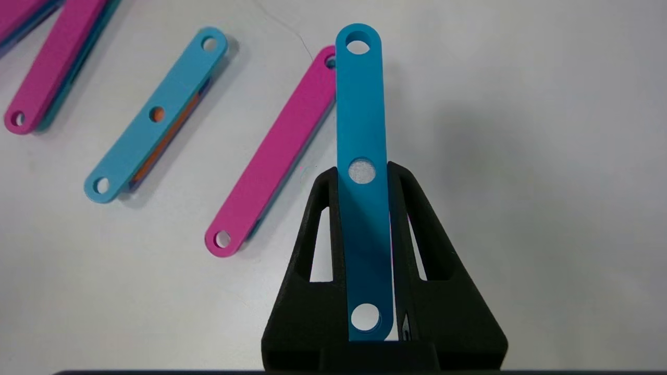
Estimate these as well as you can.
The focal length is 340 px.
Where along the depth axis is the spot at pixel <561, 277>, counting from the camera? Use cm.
17.1 centimetres

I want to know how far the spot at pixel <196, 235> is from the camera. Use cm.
19.2 centimetres

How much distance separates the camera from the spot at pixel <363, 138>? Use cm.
12.6 centimetres

